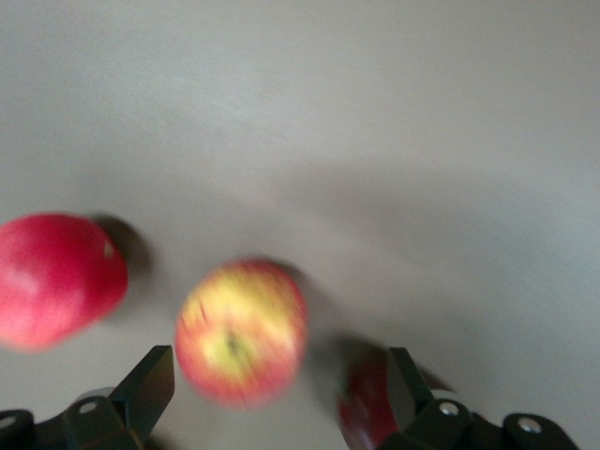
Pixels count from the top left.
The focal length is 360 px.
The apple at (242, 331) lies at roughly 18 cm from the camera.
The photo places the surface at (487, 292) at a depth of 23 cm.
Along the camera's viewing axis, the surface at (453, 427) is 10 cm out.
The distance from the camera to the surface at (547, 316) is 23 cm.
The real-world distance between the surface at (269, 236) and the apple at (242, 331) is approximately 7 cm.
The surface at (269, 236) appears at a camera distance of 24 cm.
